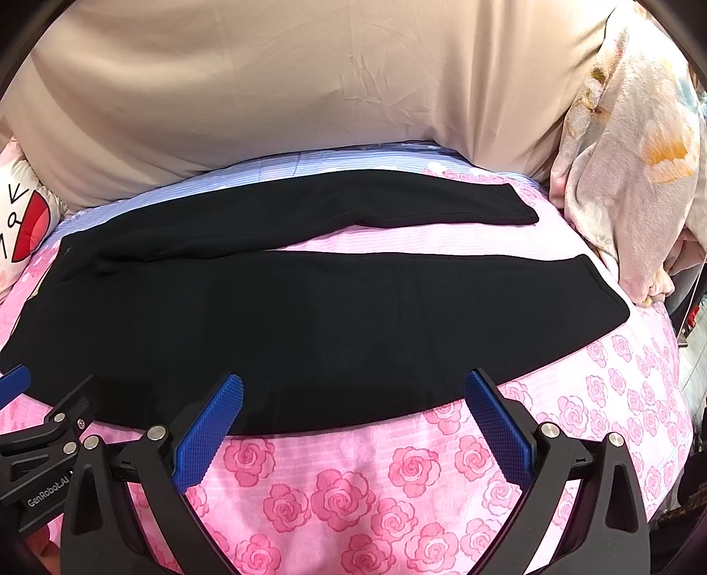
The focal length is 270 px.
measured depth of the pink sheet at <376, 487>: 0.143 metres
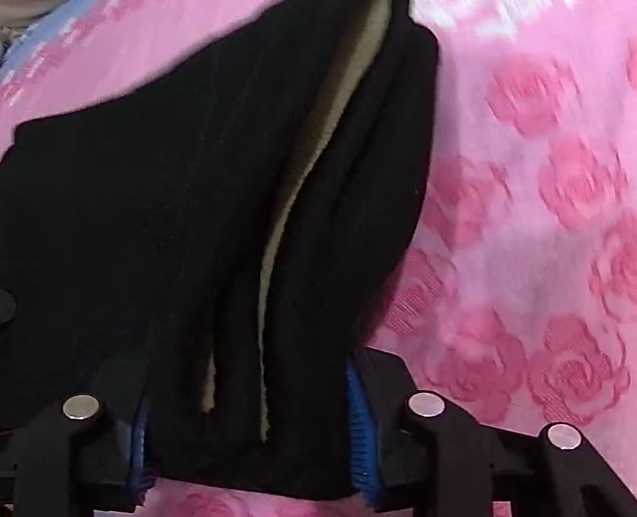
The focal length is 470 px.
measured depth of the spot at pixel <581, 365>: 0.123 metres
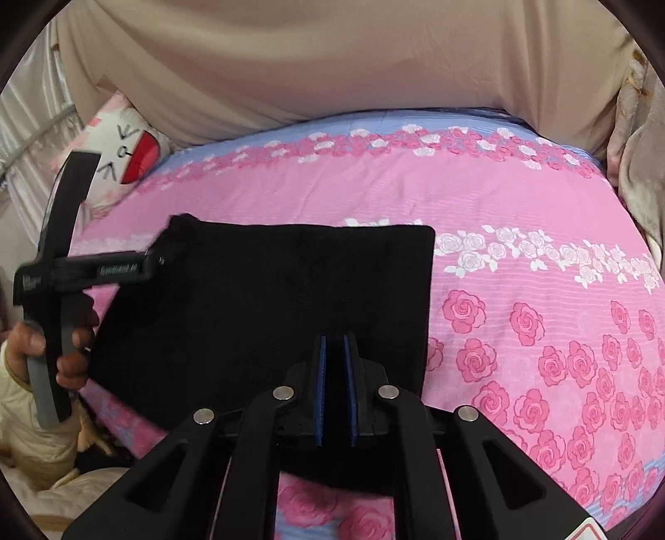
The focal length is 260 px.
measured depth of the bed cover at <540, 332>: 0.159 metres
